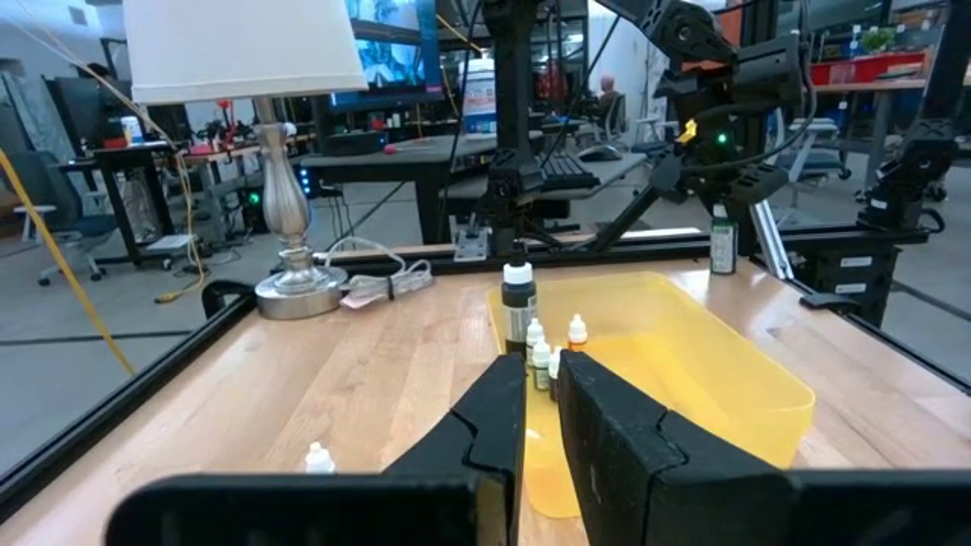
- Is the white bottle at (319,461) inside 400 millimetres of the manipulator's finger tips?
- Yes.
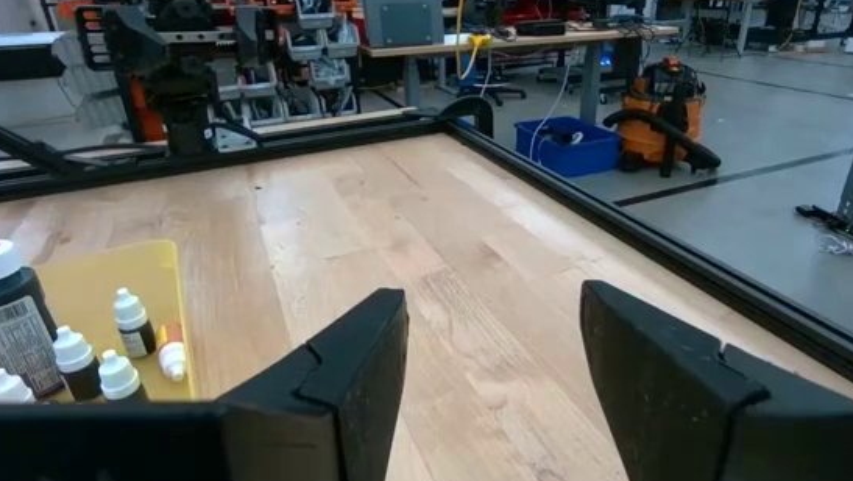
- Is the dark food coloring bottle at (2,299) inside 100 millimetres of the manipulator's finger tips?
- No.
